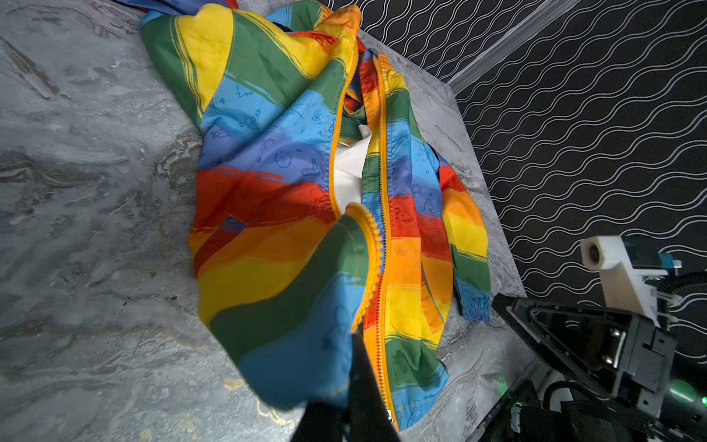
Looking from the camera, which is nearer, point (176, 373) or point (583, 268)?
point (176, 373)

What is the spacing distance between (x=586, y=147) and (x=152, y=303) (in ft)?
2.715

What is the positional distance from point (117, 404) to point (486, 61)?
97.8 cm

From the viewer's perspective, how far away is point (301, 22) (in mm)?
366

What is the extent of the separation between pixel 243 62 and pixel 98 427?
0.894 feet

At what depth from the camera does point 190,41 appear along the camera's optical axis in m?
0.209

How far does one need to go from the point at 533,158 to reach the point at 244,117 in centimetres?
72.7

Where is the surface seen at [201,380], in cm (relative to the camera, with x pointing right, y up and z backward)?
(-11.3, -12.4, -19.1)

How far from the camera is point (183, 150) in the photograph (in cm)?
23.8

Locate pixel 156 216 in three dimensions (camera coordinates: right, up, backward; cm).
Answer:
(-16.1, -0.6, -20.8)

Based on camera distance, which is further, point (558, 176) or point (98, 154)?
point (558, 176)

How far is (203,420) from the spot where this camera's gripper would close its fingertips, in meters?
0.170

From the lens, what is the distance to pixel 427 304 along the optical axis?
1.132ft

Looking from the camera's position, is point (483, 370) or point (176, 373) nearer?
point (176, 373)

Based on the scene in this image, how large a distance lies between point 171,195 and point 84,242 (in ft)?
0.208

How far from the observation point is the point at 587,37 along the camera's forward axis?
0.582 meters

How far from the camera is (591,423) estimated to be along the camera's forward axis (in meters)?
0.323

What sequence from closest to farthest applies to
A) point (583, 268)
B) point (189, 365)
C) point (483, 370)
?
point (189, 365) → point (483, 370) → point (583, 268)

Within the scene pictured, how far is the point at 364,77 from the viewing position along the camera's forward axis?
372 millimetres

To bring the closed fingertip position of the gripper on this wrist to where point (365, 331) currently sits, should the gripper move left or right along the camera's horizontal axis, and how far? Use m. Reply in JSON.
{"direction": "right", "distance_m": 0.022}

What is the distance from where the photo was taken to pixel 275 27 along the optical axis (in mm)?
253

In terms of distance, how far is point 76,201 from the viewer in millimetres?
180

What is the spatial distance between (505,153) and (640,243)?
542 mm

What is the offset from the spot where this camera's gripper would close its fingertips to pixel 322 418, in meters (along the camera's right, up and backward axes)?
(-0.005, 0.004, 0.036)

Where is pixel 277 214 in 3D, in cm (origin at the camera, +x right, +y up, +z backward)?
(-7.1, -0.5, -24.7)

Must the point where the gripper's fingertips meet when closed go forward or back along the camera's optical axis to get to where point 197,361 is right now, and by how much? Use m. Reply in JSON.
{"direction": "forward", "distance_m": 0.099}

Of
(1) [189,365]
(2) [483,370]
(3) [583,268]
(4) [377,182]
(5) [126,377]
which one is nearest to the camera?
(5) [126,377]
